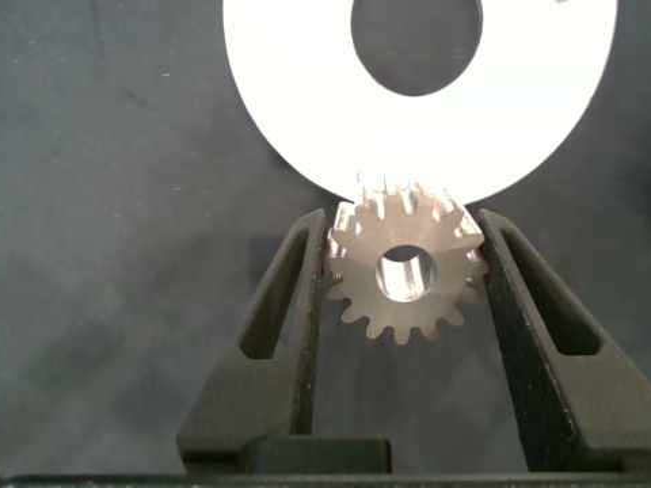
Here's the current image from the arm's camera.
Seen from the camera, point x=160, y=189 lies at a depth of 189 millimetres.
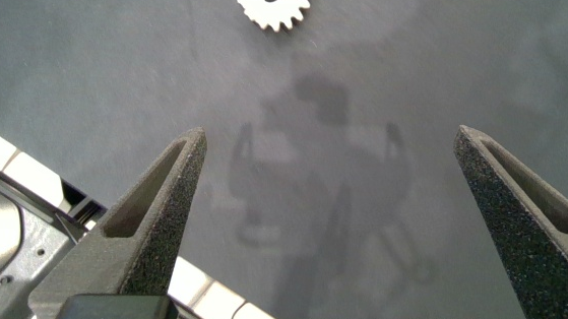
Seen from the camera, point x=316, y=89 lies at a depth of 227 millimetres.
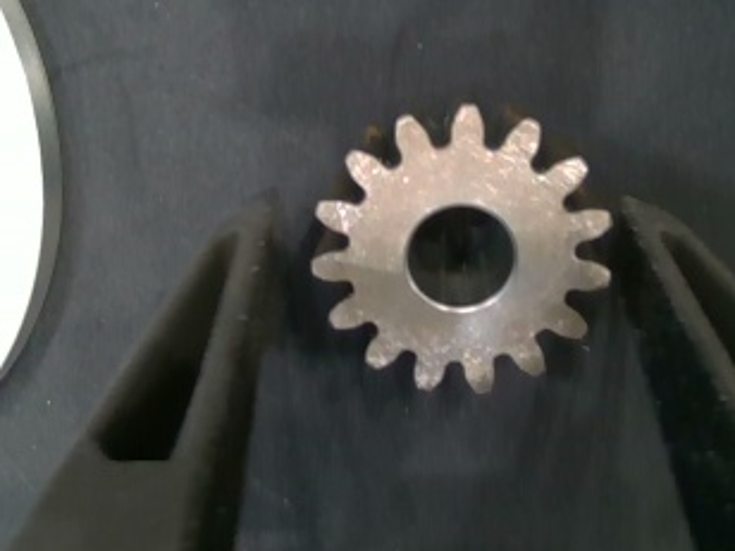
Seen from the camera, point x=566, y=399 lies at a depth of 141 millimetres.
